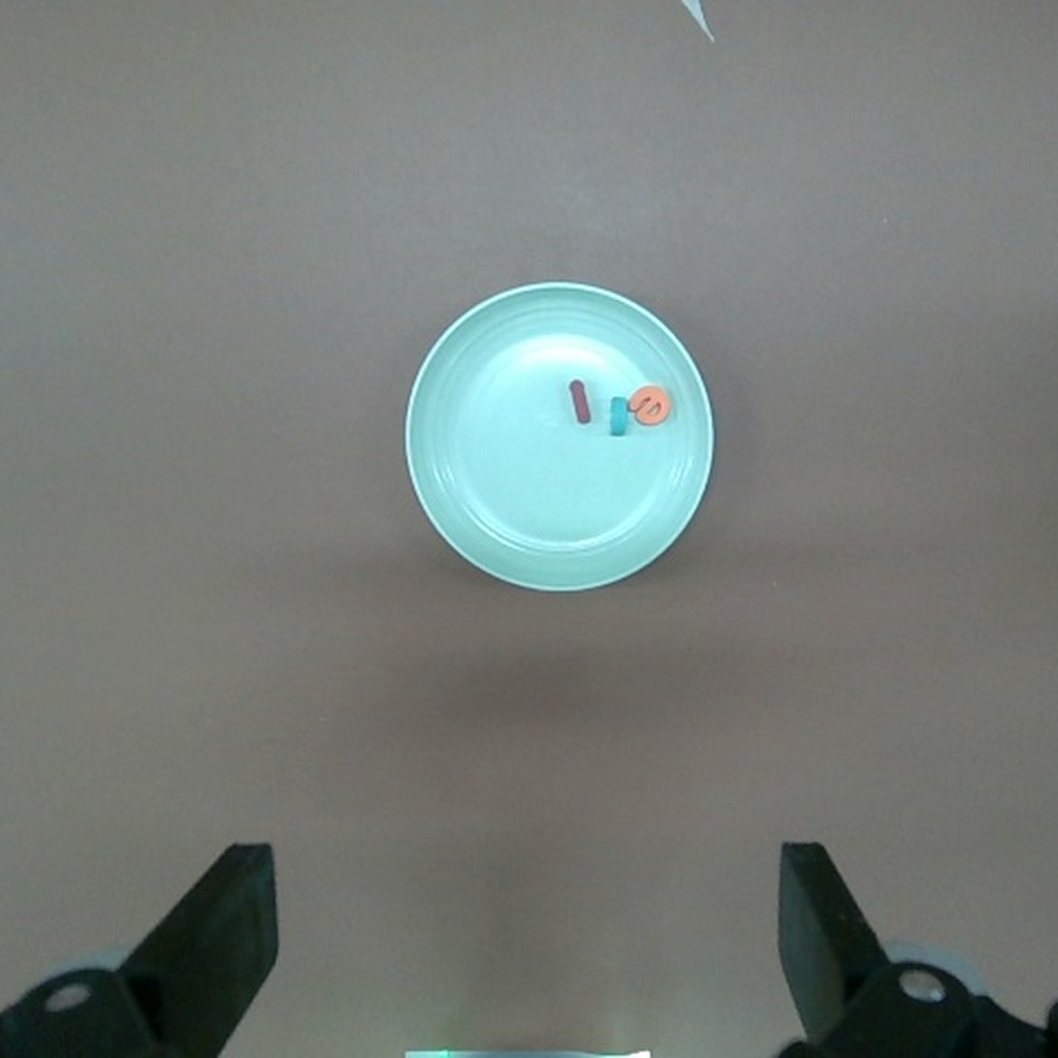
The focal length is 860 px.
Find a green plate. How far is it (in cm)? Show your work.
Location: (556, 501)
Edge pixels: (406, 436), (713, 436)
Span in the image = 713 - 406 = 307 px
True span ≈ 19.7 cm
Distance = focal length · true span / span in the image = 860 · 19.7 / 307 = 55.2 cm
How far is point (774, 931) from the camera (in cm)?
64.8
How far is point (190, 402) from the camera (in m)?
0.567
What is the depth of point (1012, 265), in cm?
55.0
